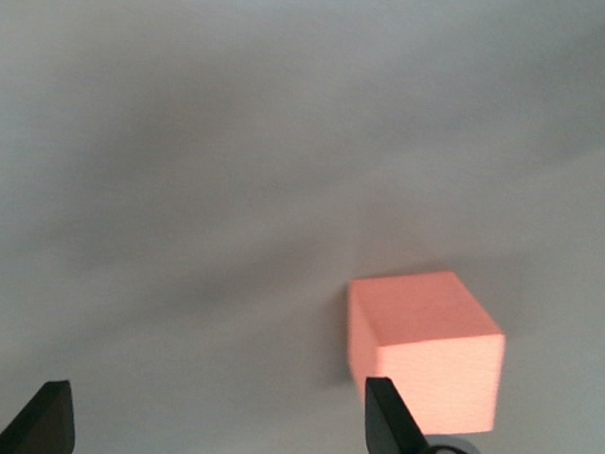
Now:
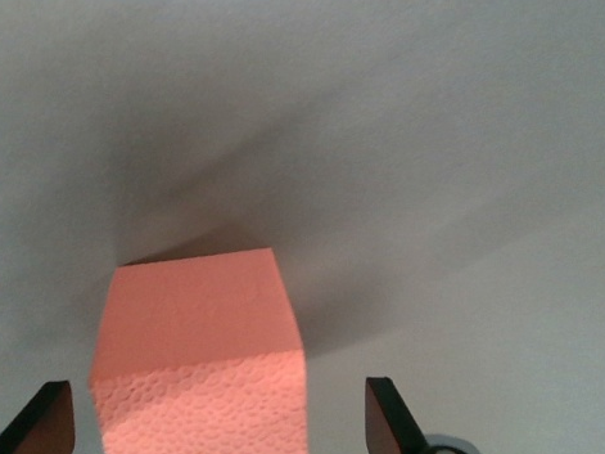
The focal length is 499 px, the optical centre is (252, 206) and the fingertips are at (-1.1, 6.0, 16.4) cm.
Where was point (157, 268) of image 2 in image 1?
[381, 281]
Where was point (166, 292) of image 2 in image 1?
[396, 297]
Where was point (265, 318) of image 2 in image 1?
[469, 315]
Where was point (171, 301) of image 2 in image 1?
[403, 303]
